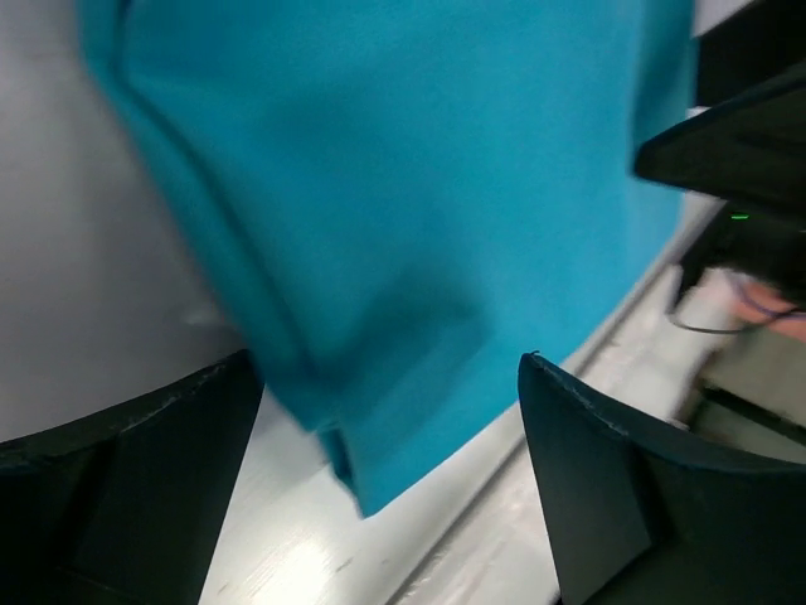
Say how far the tool tip is from the fabric at pixel (407, 202). 1.9 inches
